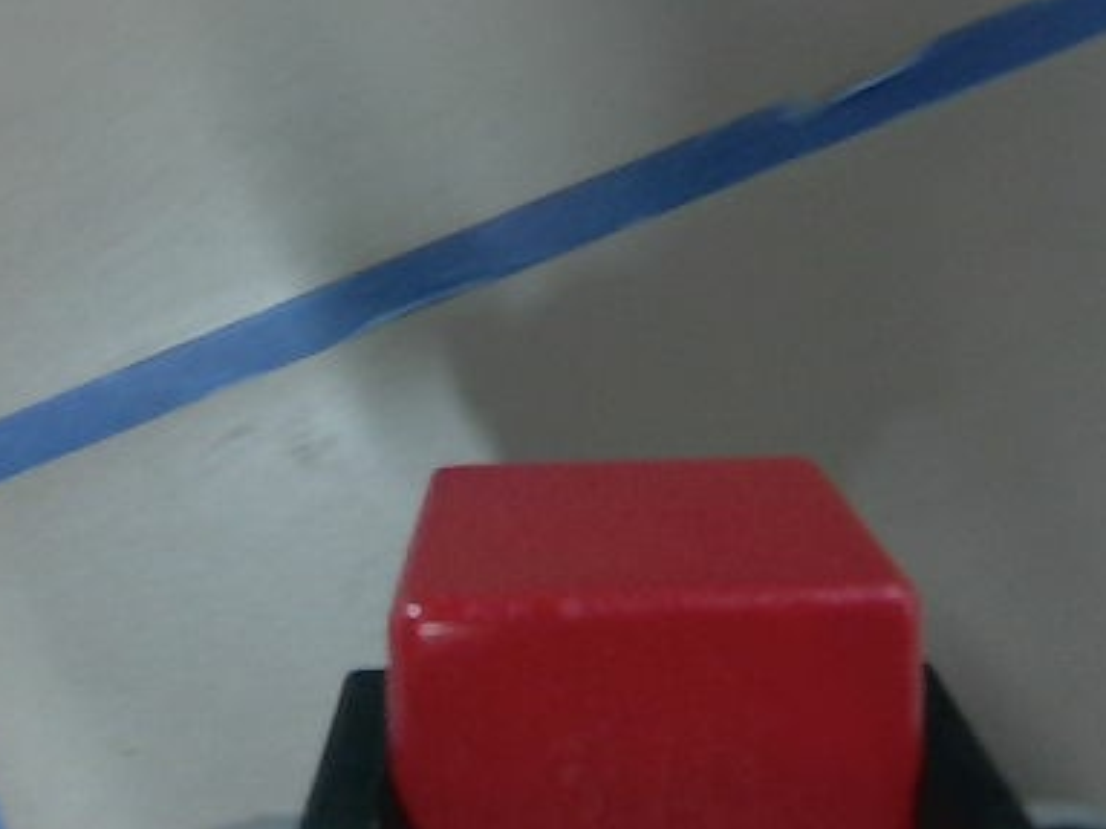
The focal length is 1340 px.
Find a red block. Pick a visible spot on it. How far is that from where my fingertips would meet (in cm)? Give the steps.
Where the fingertips would meet: pixel (634, 737), depth ~ 16.0 cm
Red block: pixel (654, 668), depth ~ 12.6 cm
Forward = object depth - fingertip depth = 12.6 - 16.0 = -3.4 cm
Right of the fingertips ~ -0.1 cm
Down from the fingertips ~ -1.9 cm
Straight-line distance = sqrt(forward**2 + right**2 + down**2) = sqrt((-3.4)**2 + (-0.1)**2 + (-1.9)**2) = 3.9 cm
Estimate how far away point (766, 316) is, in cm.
22.6
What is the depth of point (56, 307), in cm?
22.7
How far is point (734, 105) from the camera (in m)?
0.222
